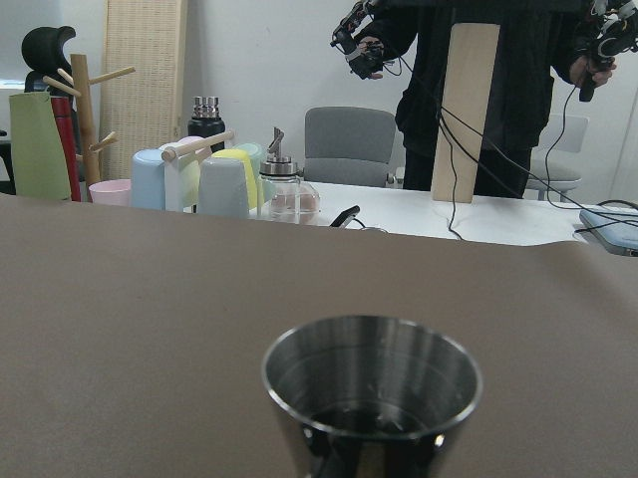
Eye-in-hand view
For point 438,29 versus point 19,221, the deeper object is point 438,29.
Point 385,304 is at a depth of 15.1 inches.
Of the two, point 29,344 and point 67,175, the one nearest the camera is point 29,344.
